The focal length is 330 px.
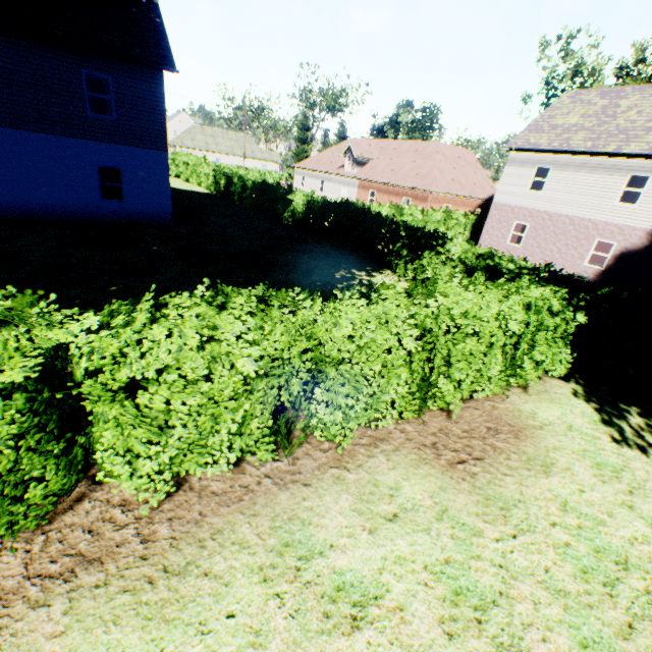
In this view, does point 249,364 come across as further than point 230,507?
No

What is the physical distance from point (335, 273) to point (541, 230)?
16165 millimetres

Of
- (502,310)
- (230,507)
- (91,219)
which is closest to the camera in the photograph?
(230,507)

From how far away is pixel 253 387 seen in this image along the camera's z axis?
162 inches

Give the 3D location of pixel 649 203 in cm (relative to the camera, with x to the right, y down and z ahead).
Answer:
(1693, -643, 1706)

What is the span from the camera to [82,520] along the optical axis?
3691 millimetres

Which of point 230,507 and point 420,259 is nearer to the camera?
point 230,507

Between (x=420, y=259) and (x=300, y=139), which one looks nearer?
(x=420, y=259)

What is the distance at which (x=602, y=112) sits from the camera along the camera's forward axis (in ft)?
66.6

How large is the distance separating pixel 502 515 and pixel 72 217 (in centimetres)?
1944

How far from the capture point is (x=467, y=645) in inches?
125

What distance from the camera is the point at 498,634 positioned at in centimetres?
330

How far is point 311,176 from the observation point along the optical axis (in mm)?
43188

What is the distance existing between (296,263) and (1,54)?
43.2ft

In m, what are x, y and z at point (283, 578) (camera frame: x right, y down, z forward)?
(-0.45, 2.68, 3.47)

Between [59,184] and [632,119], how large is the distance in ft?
99.4

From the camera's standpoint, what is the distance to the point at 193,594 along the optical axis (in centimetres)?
323

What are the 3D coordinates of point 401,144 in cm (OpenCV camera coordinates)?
(834, -1998, 3581)

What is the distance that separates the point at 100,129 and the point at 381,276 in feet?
46.0

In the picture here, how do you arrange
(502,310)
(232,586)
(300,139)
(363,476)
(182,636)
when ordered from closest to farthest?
1. (182,636)
2. (232,586)
3. (363,476)
4. (502,310)
5. (300,139)

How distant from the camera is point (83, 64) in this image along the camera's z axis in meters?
13.3

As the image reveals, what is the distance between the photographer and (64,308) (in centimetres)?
791

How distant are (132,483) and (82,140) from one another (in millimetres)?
16801
